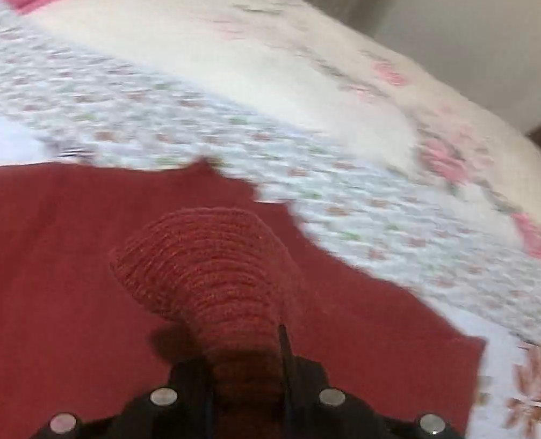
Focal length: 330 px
- depth at the point at (42, 55) (centimeters): 30.2
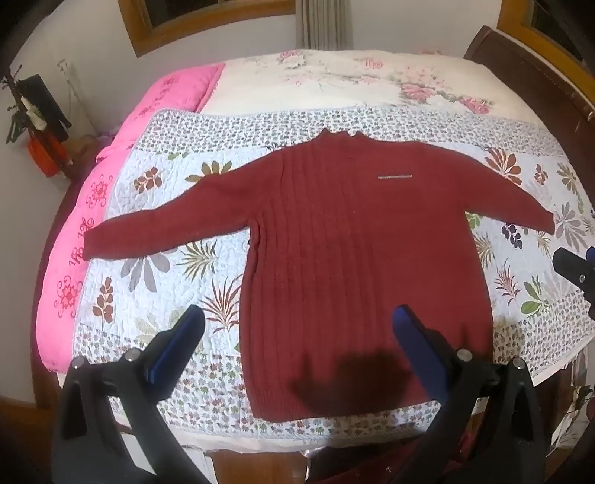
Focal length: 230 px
- depth at the point at (122, 172) (centimeters): 46.0
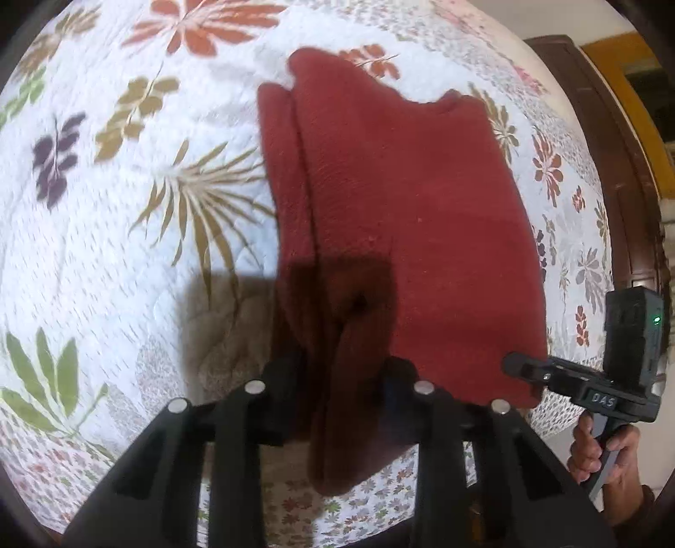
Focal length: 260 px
- depth at the point at (316, 268) (centimeters): 12.8
